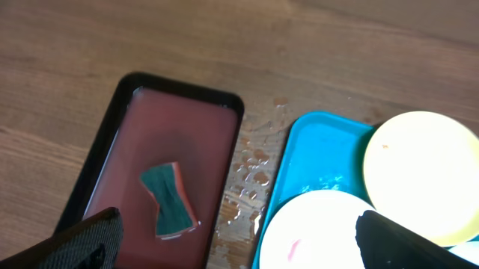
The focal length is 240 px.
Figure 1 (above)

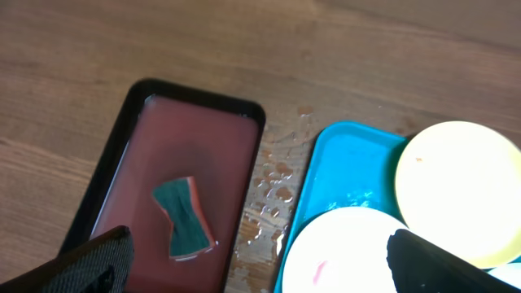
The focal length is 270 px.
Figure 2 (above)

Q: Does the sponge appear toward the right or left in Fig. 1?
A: left
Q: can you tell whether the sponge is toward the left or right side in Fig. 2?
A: left
